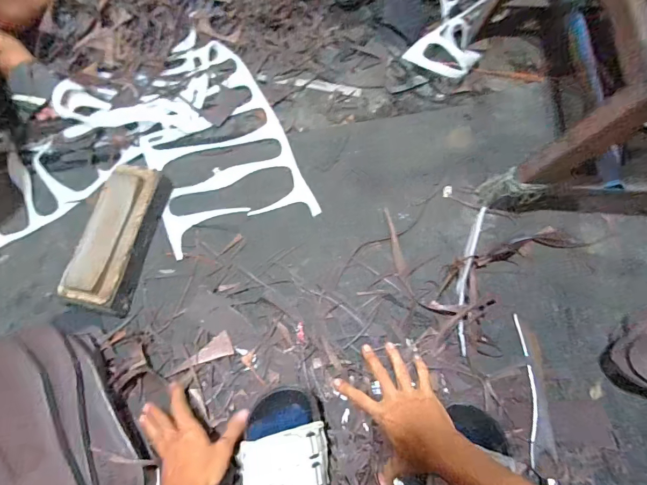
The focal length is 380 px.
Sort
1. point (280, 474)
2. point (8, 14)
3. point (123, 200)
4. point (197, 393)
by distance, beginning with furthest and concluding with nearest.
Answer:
1. point (8, 14)
2. point (123, 200)
3. point (197, 393)
4. point (280, 474)

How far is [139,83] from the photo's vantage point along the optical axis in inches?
29.70

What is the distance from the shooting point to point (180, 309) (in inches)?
23.75

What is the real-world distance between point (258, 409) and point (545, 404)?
403 mm

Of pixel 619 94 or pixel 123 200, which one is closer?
pixel 619 94

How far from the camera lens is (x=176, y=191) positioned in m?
0.679

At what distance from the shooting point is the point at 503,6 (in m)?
0.767

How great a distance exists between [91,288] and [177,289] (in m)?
0.120

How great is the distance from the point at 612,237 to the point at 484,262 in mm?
230

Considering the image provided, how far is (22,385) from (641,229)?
95.4 cm

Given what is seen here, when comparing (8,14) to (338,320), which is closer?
(338,320)

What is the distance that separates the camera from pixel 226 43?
0.805 meters

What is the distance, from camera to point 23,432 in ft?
1.534

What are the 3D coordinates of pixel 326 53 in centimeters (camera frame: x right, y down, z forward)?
(0.6, -40.0, 80.1)

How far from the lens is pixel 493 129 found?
725 millimetres

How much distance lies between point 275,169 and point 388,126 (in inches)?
9.19

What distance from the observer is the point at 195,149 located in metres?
0.714

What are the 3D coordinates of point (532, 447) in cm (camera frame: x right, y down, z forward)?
(28.4, 27.8, 51.4)

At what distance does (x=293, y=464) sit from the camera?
433 mm

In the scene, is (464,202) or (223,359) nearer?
(223,359)

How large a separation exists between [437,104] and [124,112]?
24.03 inches

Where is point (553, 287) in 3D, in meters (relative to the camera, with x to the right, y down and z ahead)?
(0.368, 0.073, 0.608)

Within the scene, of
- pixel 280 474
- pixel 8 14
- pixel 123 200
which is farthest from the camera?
pixel 8 14
